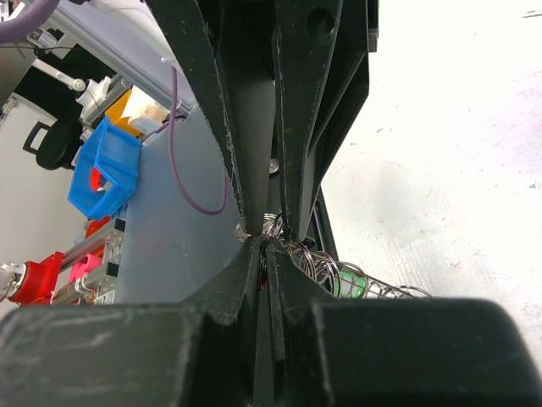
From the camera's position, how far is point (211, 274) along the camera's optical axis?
1.853 ft

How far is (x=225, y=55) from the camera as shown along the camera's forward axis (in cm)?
11.0

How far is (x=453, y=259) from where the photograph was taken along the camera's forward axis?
1.139 ft

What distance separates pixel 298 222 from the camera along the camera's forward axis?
130 mm

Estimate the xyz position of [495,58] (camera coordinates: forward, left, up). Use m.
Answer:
(0.413, -0.284, 0.179)

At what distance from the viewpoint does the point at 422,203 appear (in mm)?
394

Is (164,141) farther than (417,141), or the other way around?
(164,141)

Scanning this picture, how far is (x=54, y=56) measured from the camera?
87.1 cm

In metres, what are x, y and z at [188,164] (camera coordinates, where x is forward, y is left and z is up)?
(0.769, 0.186, 0.088)

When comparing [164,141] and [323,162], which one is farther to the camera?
[164,141]

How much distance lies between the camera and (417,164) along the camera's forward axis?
0.418m

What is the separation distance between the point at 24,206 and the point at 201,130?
1.971 m

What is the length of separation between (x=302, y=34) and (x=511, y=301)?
1.076ft

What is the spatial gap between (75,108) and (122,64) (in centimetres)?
112.3

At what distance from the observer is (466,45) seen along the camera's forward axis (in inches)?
17.58

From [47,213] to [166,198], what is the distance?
6.415 feet

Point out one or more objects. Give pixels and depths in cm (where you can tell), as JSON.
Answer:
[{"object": "small red key", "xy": [264, 273]}, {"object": "blue bin", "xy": [106, 174], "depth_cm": 80.2}, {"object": "green key", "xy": [351, 281]}]

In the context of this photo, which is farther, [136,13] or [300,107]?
[136,13]
